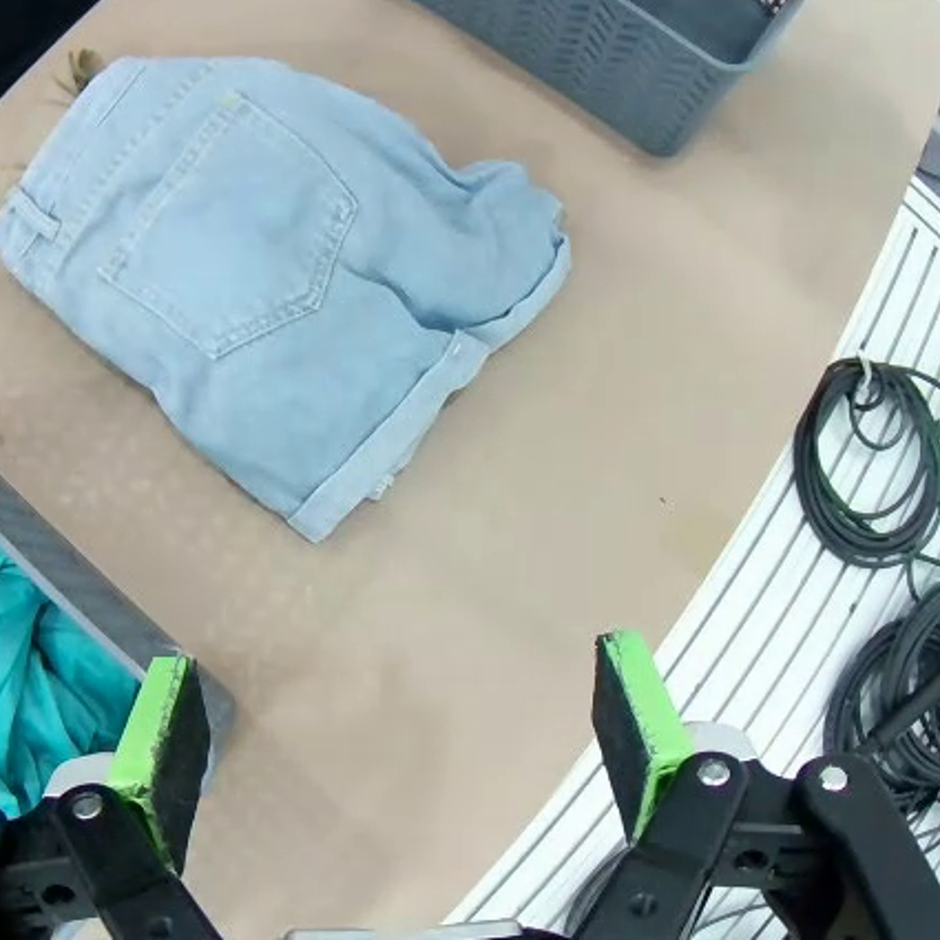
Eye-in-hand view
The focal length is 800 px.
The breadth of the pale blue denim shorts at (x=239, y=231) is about 20.7 cm.
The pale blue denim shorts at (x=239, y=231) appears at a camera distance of 41.9 cm.
